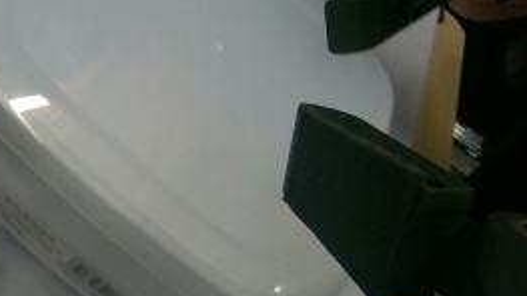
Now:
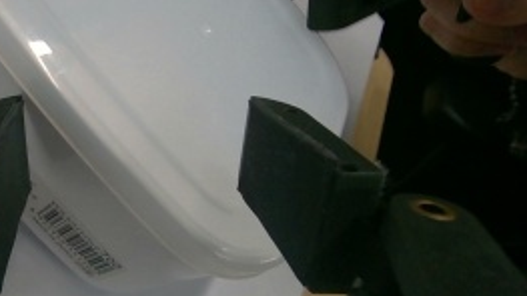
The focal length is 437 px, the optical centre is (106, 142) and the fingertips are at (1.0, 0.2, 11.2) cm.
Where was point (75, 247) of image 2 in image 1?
out of view
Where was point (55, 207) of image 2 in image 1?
[78, 261]
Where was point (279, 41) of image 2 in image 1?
[309, 45]
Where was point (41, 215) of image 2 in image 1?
[68, 267]
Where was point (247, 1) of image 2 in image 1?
[265, 5]
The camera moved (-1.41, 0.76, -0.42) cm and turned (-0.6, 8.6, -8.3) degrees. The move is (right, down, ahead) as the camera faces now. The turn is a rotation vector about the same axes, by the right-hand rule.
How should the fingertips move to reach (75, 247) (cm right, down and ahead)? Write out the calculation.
Match in image 1: out of view, so can't triangulate
Estimated depth: about 12.4 cm
Right of the camera = (x - centre x) * depth / focal length = (75 - 106) * 12.4 / 437 = -0.9 cm
Down from the camera = (y - centre y) * depth / focal length = (247 - 142) * 12.4 / 437 = 3.0 cm
From the fingertips = (right, down, depth) - fingertips = (-0.9, 3.0, 12.4) - (1.0, 0.2, 11.2) = (-1.9, 2.8, 1.2) cm
Between the fingers? no
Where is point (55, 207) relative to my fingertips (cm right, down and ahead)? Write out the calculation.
Match in image 1: (78, 261)
Lens distortion: small
Corrected for the turn = (78, 261) rotated by (0.6, -8.6, 8.3) degrees = (-6, 249)
Shift in x = -6 - 55 = -61 px
Pixels from centre = -6 - 106 = -112 px
Depth = (focal length * move right - pixels from centre * move ahead) / shift = (437 * (-1.41) - (-112) * (-0.42)) / (-61) = (-616.17 - 47.04) / (-61) = -663.21 / (-61) = 10.9 cm
Right of the camera = (x - centre x) * depth / focal length = (55 - 106) * 10.9 / 437 = -1.3 cm
Down from the camera = (y - centre y) * depth / focal length = (207 - 142) * 10.9 / 437 = 1.6 cm
From the fingertips = (right, down, depth) - fingertips = (-1.3, 1.6, 10.9) - (1.0, 0.2, 11.2) = (-2.3, 1.4, -0.3) cm
Between the fingers? maybe
